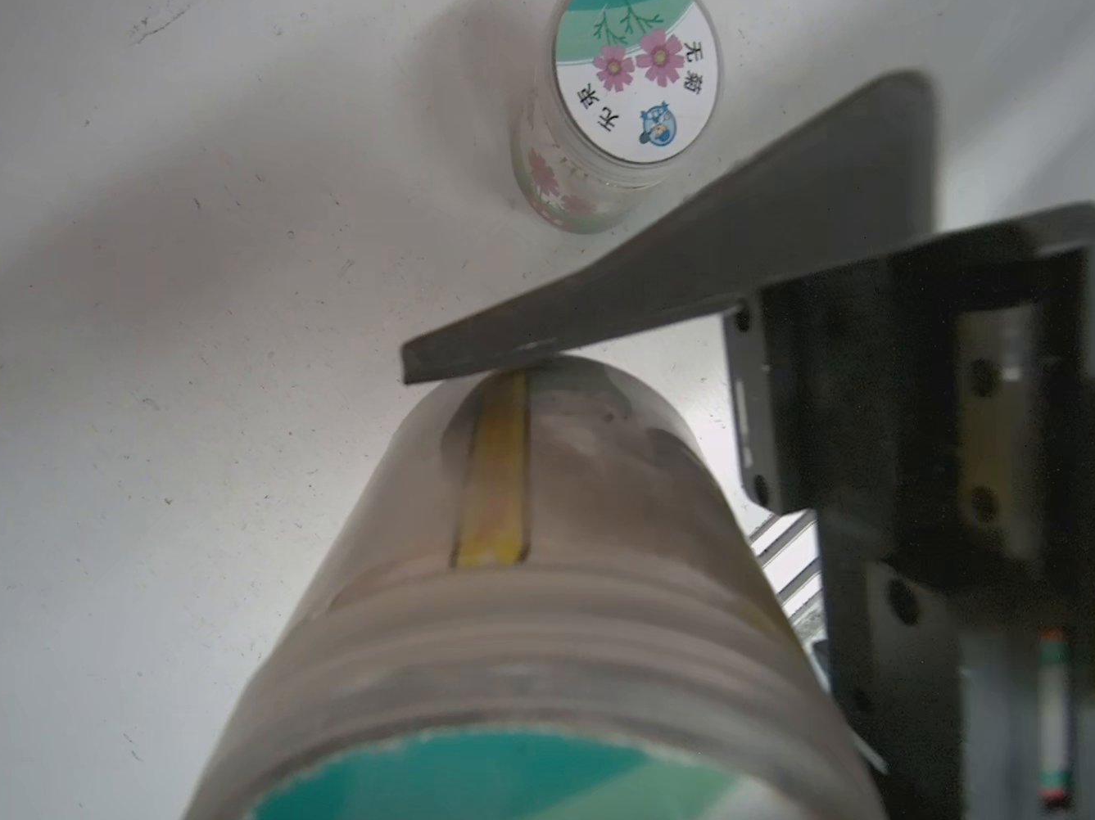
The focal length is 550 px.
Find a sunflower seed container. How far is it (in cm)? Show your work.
Location: (626, 86)
Edge pixels: (537, 72), (706, 126)
Apparent size = √((706 − 537)² + (126 − 72)²) = 177 px
Physical size ≈ 7.6 cm
Distance from the camera = focal length × physical size ÷ apparent size = 550 × 7.6 ÷ 177 = 23.6 cm
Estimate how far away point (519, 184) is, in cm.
30.7
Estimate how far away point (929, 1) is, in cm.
35.3
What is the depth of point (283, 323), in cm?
29.3
